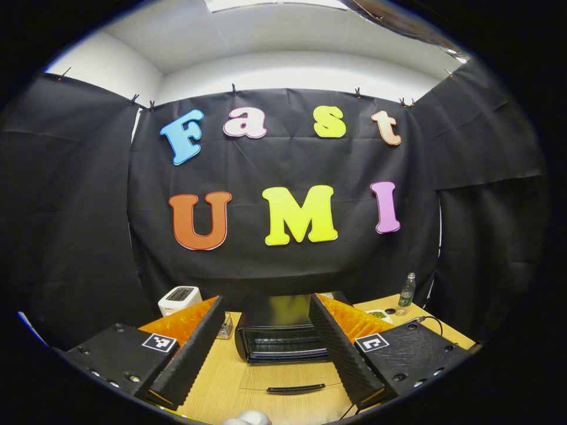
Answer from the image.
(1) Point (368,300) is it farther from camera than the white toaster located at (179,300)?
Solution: yes
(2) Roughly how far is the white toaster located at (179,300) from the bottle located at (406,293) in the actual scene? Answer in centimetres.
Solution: 79.5cm
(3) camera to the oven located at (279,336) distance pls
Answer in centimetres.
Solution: 46.1cm
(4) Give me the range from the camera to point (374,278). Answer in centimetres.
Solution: 79.3cm
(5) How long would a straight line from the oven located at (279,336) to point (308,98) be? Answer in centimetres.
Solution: 123.1cm
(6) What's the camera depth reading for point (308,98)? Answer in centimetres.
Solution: 86.7cm
